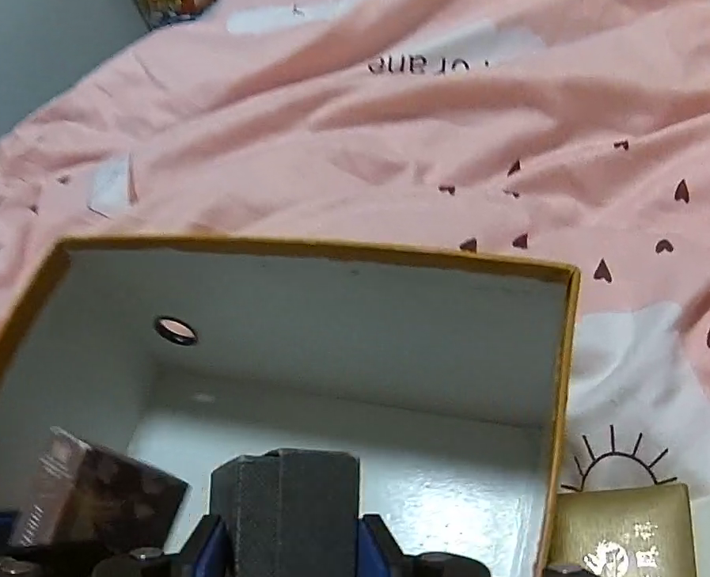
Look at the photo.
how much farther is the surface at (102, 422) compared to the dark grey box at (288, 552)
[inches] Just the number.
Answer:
6.3
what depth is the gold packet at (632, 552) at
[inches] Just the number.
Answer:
7.1
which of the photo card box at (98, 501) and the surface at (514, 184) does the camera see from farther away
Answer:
surface at (514, 184)
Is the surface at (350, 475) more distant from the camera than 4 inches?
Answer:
Yep
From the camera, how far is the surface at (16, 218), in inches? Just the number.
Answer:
18.1
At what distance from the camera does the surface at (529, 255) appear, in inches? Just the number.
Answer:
12.4
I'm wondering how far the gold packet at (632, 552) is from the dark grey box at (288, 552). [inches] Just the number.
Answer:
5.5
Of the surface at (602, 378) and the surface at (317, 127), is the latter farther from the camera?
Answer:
Yep
